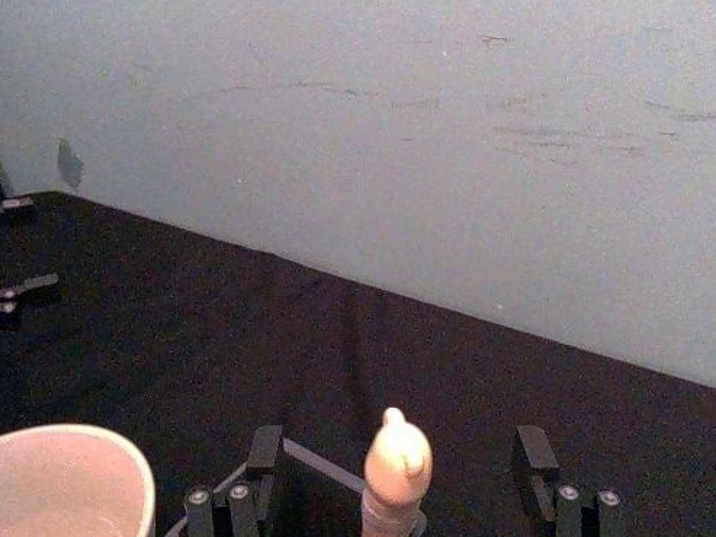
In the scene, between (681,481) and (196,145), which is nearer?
(681,481)

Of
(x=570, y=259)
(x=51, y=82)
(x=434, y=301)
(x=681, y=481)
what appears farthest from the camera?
(x=51, y=82)

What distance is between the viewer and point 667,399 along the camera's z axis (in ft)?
1.222

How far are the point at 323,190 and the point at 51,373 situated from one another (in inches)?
10.70

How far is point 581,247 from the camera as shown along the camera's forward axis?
0.404m

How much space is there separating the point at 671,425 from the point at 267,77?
41.5 cm

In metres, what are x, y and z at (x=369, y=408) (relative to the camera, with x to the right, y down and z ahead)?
(0.008, 0.096, 0.395)

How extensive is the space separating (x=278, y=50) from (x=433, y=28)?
0.495 feet

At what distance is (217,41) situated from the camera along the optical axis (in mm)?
521

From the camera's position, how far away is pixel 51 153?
0.794 m

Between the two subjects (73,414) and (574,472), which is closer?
(574,472)

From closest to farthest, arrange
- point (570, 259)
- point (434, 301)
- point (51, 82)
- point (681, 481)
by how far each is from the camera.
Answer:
point (681, 481)
point (570, 259)
point (434, 301)
point (51, 82)

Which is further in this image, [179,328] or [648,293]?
[179,328]

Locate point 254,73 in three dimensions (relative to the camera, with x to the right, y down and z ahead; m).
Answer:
(-0.092, -0.175, 0.512)

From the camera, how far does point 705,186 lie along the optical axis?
0.340 metres

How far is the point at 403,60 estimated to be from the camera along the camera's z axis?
421mm

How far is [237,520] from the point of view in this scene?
0.128m

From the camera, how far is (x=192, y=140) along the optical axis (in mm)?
605

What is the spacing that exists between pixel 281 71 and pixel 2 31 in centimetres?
47.1

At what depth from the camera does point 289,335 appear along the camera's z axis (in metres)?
0.472

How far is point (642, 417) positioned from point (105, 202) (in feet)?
2.239

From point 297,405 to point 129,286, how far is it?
10.00 inches

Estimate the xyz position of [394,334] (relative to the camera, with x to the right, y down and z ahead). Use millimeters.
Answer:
(29, 53, 458)
